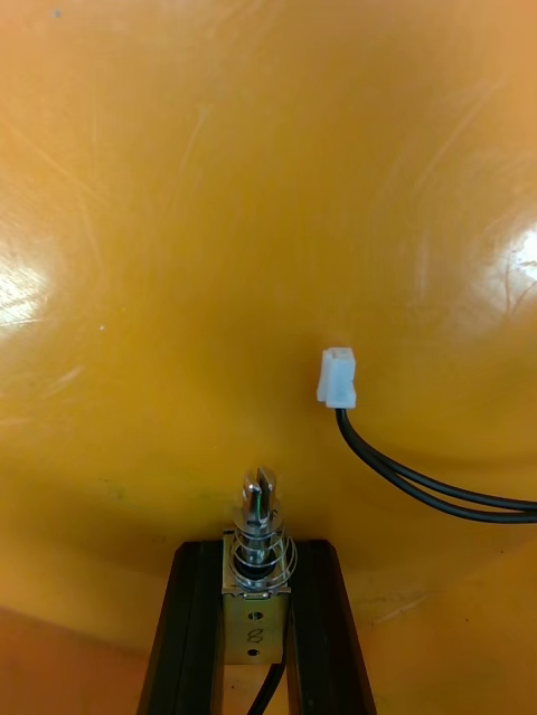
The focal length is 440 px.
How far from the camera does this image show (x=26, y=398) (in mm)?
75

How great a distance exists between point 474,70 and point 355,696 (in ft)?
0.288

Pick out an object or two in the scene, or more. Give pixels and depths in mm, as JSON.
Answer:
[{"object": "white plug", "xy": [337, 379], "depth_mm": 67}]

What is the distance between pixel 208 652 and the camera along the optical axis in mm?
73

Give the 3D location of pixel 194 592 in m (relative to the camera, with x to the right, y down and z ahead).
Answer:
(-0.012, 0.047, 0.083)

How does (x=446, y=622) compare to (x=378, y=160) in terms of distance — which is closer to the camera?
(x=378, y=160)

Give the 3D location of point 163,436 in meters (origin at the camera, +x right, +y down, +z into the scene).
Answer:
(-0.017, 0.016, 0.080)

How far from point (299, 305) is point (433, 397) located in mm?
31

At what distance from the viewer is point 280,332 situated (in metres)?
0.069

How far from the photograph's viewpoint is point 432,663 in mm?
107

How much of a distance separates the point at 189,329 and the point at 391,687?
0.109 metres

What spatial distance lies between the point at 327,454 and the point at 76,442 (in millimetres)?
47

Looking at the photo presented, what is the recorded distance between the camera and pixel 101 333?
0.069 m

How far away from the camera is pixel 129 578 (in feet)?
0.344

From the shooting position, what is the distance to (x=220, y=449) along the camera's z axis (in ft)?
0.271

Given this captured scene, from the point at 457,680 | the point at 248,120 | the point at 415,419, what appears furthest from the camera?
the point at 457,680

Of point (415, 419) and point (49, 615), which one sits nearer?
point (415, 419)

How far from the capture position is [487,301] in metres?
0.067
